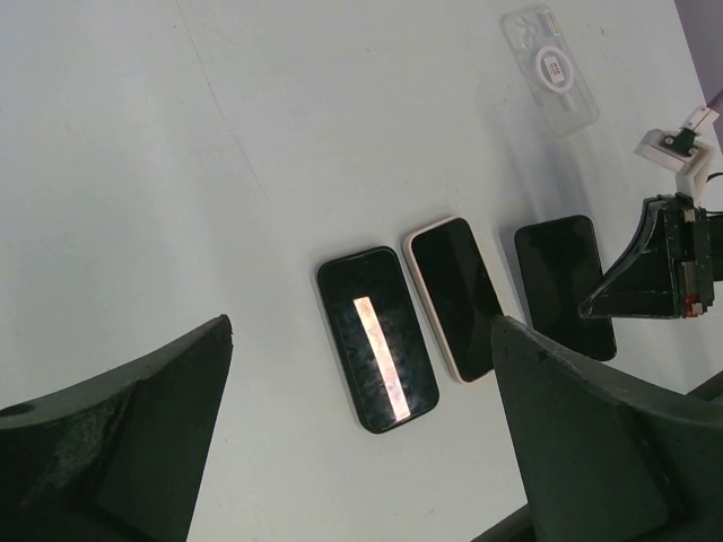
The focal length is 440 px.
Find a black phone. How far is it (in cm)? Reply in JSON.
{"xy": [363, 287], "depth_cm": 37.6}
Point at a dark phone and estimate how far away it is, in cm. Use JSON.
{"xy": [463, 304], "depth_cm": 41.1}
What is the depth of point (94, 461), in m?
0.074
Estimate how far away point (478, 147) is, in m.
0.452
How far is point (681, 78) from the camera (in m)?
0.604
